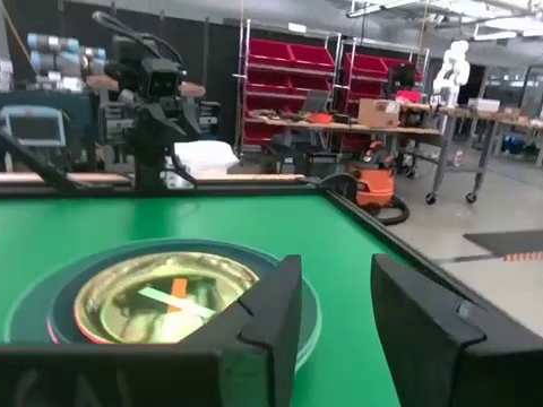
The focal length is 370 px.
From the camera's viewpoint, the farther of point column 497, row 263 and point column 303, row 196 is point column 497, row 263.
The estimated depth of point column 276, row 302 from the camera is 0.07 metres.
Relative to the camera, point column 386, row 132 sits at a depth of 3.43 metres.
From the lens, point column 312, row 49 is about 4.29 metres away.
